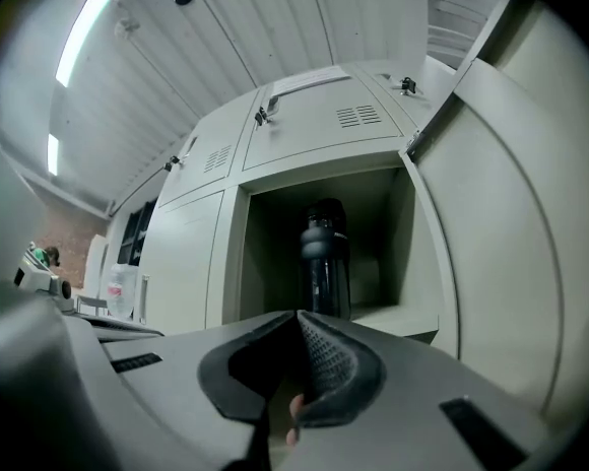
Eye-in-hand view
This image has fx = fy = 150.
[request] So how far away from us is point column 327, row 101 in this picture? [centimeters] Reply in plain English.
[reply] The range from the camera to point column 327, row 101 is 25.6 cm.
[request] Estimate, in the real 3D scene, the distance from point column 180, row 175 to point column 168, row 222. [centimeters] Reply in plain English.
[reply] The straight-line distance between point column 180, row 175 and point column 168, row 222 is 15.5 cm.
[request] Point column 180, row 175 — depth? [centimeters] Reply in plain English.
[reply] Seen from the camera, point column 180, row 175 lies at a depth of 35.0 cm.
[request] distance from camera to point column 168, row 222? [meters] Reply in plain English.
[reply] The range from the camera to point column 168, row 222 is 0.288 m.
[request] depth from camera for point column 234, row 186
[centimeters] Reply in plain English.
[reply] In camera coordinates, point column 234, row 186 has a depth of 24.3 cm.
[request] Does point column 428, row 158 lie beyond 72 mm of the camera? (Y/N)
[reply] Y
